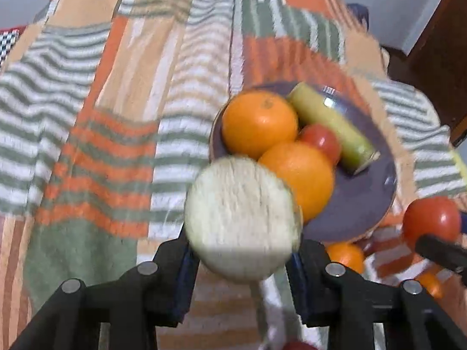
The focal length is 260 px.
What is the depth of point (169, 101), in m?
0.259
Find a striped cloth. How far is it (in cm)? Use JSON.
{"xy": [60, 169], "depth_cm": 18.8}
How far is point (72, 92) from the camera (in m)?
0.250
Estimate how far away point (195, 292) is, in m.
0.165
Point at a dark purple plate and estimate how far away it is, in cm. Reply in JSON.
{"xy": [362, 198], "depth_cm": 23.5}
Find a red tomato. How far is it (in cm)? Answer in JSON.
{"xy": [317, 136], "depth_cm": 22.2}
